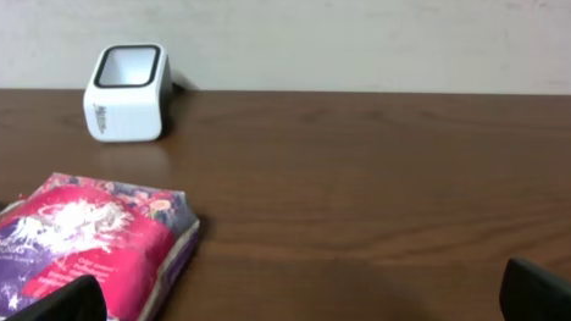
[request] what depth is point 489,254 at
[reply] Close to 32.2cm.
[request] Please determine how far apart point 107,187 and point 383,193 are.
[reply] They're about 25.1cm apart.
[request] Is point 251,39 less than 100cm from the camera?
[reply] yes
